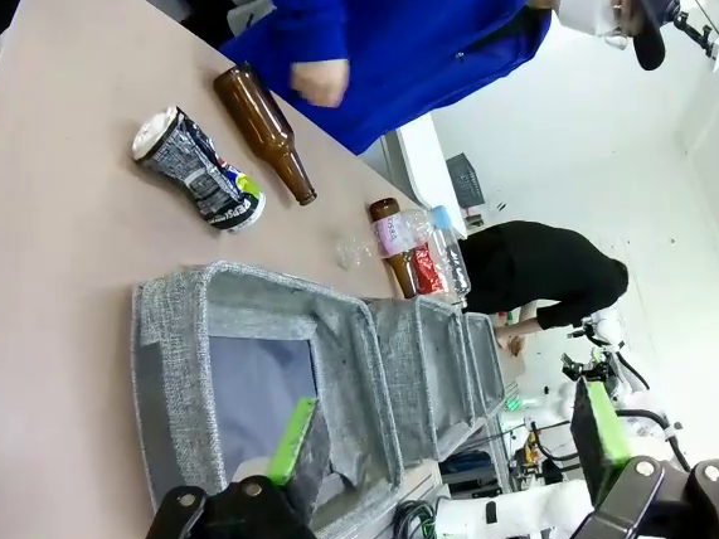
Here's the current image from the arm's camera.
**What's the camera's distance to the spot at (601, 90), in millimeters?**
2397 mm

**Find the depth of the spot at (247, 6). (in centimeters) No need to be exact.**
122 cm

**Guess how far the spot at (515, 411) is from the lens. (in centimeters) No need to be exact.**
207 cm

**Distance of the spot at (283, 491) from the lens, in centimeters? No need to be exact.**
10 cm

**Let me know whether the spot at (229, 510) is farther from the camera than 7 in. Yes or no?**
no

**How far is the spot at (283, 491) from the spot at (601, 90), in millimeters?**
2986 mm

